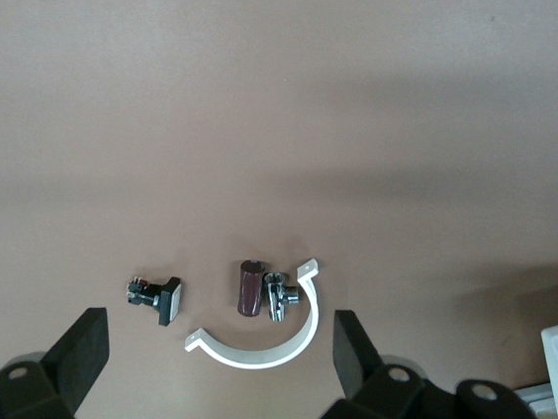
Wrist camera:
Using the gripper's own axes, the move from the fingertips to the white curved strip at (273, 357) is 4.7 cm right, 18.3 cm down and 30.7 cm forward.
